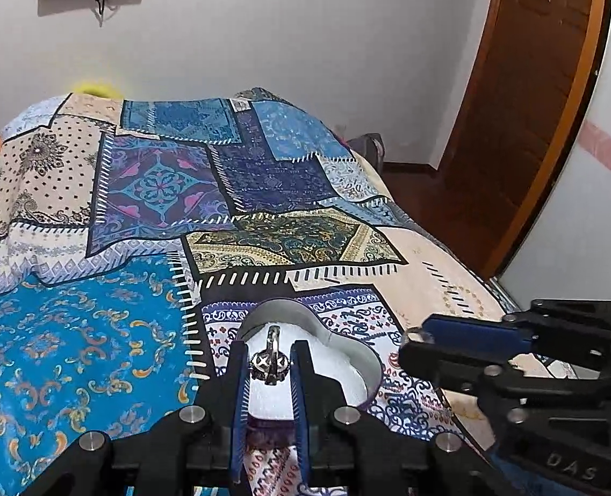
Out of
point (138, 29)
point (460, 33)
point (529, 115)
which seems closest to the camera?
point (138, 29)

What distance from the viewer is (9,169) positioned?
1.202 ft

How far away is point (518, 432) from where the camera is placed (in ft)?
0.254

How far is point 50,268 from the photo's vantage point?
0.986 feet

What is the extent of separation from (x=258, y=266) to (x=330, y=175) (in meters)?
0.379

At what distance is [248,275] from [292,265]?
49mm

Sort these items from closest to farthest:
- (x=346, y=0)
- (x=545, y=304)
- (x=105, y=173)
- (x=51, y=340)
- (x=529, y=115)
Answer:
(x=545, y=304)
(x=51, y=340)
(x=105, y=173)
(x=346, y=0)
(x=529, y=115)

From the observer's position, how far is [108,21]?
0.864 meters

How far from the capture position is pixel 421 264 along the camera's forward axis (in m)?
0.386

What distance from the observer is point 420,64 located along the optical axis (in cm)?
163.6

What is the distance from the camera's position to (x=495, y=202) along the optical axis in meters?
1.737

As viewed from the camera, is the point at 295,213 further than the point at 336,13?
No

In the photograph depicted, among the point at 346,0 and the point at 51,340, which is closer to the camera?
the point at 51,340

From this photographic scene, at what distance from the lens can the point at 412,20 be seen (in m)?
1.418

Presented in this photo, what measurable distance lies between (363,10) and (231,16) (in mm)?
650

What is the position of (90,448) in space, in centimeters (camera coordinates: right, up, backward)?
(-4.9, -4.7, -5.4)

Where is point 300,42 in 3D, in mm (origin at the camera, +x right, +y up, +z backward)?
(-1, 937, -1295)

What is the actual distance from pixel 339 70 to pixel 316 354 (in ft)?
5.226

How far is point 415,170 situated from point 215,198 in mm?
2009

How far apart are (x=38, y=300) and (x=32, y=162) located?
260 millimetres

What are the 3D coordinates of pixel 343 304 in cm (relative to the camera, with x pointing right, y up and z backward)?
(3.4, -5.0, -29.0)

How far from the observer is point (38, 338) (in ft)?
0.602

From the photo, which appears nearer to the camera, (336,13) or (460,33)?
(336,13)
